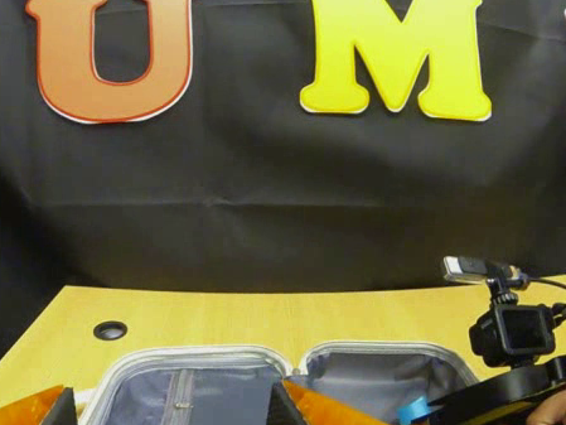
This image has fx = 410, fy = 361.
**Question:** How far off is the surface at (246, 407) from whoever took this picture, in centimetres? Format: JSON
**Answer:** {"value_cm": 35.0}

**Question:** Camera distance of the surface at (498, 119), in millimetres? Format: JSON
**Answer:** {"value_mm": 621}

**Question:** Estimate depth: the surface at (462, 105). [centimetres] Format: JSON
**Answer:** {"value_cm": 60.9}

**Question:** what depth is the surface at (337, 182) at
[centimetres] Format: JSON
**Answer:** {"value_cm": 63.0}

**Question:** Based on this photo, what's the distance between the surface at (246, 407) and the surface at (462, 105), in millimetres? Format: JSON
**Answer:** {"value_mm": 595}

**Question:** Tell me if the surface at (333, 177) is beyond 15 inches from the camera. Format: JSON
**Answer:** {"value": true}

